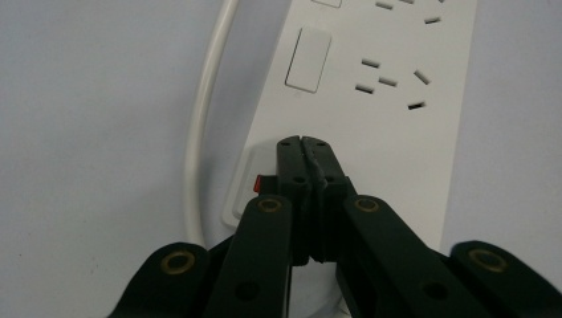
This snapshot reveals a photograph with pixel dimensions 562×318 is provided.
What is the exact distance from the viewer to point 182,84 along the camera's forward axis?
14.6 cm

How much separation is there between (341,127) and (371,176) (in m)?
0.023

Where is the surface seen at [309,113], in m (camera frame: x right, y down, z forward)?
(0.012, -0.019, 0.119)

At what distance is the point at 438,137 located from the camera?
12.0 cm

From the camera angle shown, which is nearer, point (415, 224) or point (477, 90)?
point (415, 224)

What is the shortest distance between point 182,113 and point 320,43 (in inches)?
2.91

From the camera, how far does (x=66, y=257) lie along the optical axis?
0.125 m

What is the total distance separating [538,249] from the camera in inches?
5.37

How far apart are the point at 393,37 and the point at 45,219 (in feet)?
0.581

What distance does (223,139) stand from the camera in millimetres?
141

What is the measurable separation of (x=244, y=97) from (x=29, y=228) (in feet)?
0.375

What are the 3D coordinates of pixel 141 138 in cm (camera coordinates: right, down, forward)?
(-6.7, -1.0, 13.8)

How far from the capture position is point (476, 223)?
138 mm

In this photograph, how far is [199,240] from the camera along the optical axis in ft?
0.395

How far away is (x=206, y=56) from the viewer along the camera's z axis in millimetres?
123

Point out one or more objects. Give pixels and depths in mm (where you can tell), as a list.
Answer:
- red-marked rocker switch (259,182)
- square white button (308,58): 124 mm

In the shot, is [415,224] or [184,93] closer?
[415,224]
